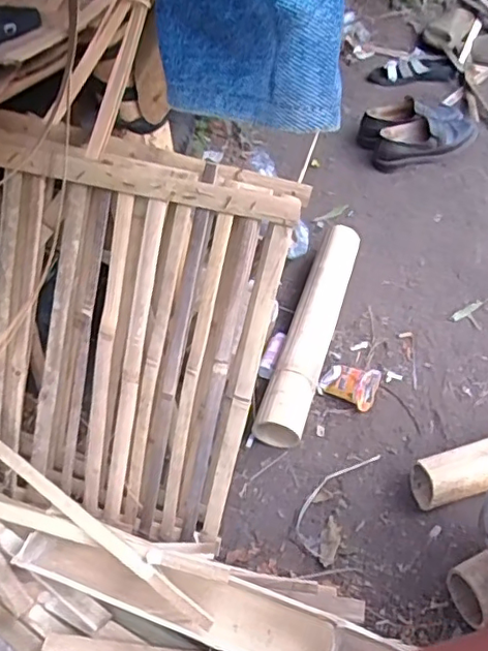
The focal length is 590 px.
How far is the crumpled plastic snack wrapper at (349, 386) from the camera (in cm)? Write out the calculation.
Edges: (319, 380), (375, 398)
Real size ≈ 10.0 cm
Size in pixels = sqrt((375 - 319)^2 + (398 - 380)^2) = 59 px
Distance = focal length * real size / size in pixels = 590 * 10.0 / 59 = 100.0 cm
